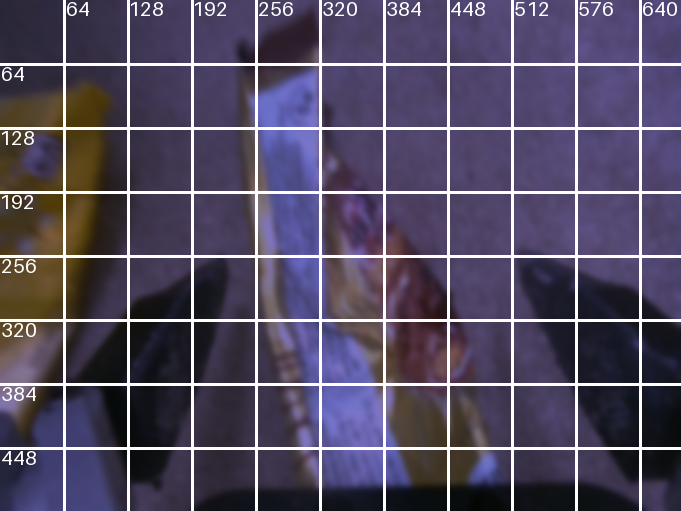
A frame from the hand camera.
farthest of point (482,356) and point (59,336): point (482,356)
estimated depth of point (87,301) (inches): 4.3
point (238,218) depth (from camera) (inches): 4.9
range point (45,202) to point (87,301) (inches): 1.1
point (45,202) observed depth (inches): 3.7
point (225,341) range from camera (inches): 4.5
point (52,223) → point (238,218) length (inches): 2.1
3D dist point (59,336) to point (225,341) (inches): 1.8
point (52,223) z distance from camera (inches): 3.8
